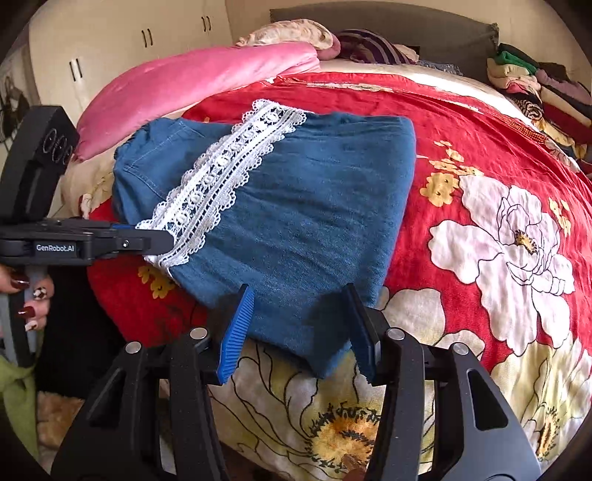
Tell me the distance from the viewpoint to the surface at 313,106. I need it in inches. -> 12.2
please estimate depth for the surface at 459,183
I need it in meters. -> 0.149
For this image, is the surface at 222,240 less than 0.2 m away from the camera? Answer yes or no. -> Yes
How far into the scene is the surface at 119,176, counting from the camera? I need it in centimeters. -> 18.6
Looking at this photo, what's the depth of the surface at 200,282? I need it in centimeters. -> 12.8
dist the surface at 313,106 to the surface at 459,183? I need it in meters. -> 0.248
